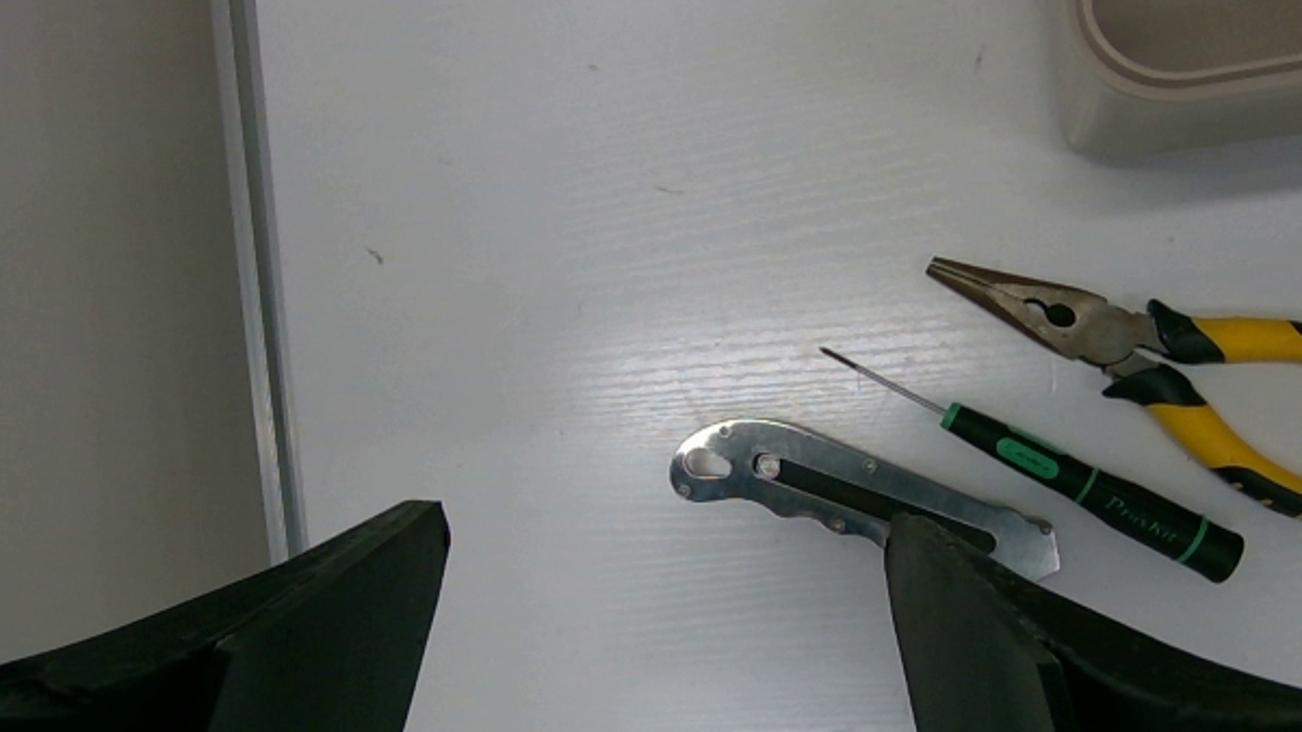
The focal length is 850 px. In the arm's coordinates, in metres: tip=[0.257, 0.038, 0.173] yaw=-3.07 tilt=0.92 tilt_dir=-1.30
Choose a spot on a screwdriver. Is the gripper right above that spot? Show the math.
Screwdriver: at (1123, 505)
Spot straight below the gripper: (790, 487)
Error right in the picture: about 0.106 m
Error up in the picture: about -0.005 m
Picture right, in the arm's axes = (cos(yaw), sin(yaw)) = (cos(-3.07), sin(-3.07)) = (-0.997, -0.072)
Picture up, in the arm's axes = (-sin(yaw), cos(yaw)) = (0.072, -0.997)
Move = error right * picture right + error up * picture up = 0.106 * (-0.997, -0.072) + (-0.005) * (0.072, -0.997) = (-0.106, -0.003) m
Target = tip + move = (0.257, 0.038) + (-0.106, -0.003) = (0.151, 0.035) m
Distance to move = sqrt((-0.106)^2 + (-0.003)^2) = 0.106 m
Lined up (within 0.02 m)? 0.106 >= 0.02, so no
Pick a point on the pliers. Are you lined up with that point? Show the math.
Pliers: at (1071, 321)
Spot straight below the gripper: (790, 487)
Error right in the picture: about 0.091 m
Error up in the picture: about 0.055 m
Picture right, in the arm's axes = (cos(yaw), sin(yaw)) = (cos(-3.07), sin(-3.07)) = (-0.997, -0.072)
Picture up, in the arm's axes = (-sin(yaw), cos(yaw)) = (0.072, -0.997)
Move = error right * picture right + error up * picture up = 0.091 * (-0.997, -0.072) + 0.055 * (0.072, -0.997) = (-0.087, -0.061) m
Target = tip + move = (0.257, 0.038) + (-0.087, -0.061) = (0.170, -0.023) m
Distance to move = sqrt((-0.087)^2 + (-0.061)^2) = 0.106 m
Lined up (within 0.02 m)? 0.106 >= 0.02, so no
